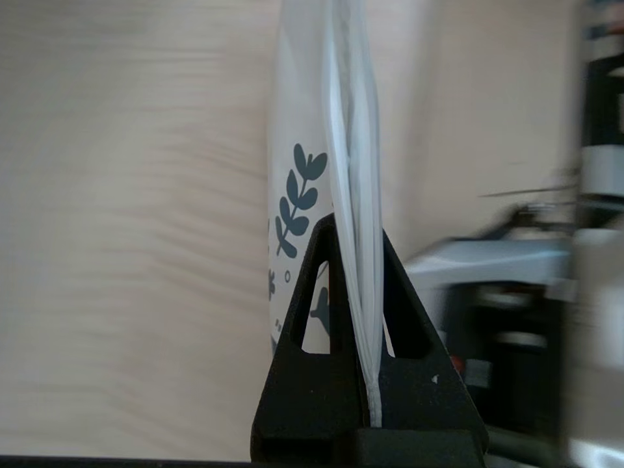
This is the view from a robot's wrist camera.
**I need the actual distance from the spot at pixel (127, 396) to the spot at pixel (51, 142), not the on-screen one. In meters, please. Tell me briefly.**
0.165m

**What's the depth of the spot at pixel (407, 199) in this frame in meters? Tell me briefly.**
Somewhere near 0.240m.

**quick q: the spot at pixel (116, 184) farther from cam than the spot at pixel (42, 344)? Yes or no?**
Yes.

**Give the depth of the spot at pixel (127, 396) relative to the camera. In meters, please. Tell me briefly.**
Close to 0.199m.

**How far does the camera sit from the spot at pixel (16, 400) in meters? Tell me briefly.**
Estimated at 0.202m.

